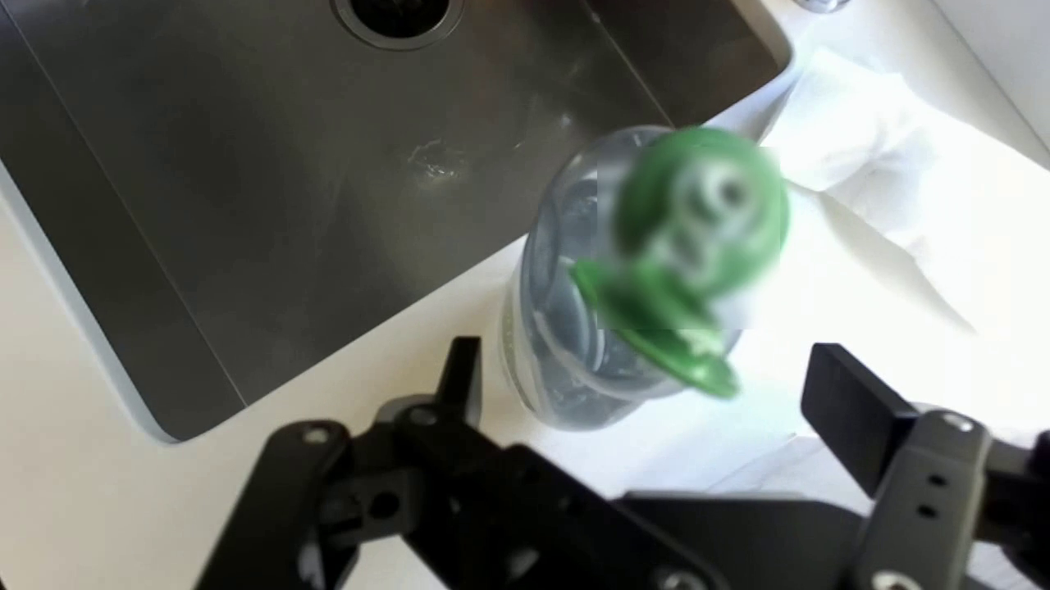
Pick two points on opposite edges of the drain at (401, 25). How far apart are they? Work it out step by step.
Physical size ≈ 9.7 cm
Edges: (344, 25), (455, 25)
Size in pixels = 455 - 344 = 111 px
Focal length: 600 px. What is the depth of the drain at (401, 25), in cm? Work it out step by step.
Depth = focal length * physical size / size in pixels = 600 * 9.7 / 111 = 52.4 cm
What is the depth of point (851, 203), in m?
0.337
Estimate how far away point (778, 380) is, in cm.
33.1
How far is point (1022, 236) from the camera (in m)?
0.311
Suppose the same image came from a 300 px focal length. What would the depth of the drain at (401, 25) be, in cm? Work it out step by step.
Depth = focal length * physical size / size in pixels = 300 * 9.7 / 111 = 26.2 cm
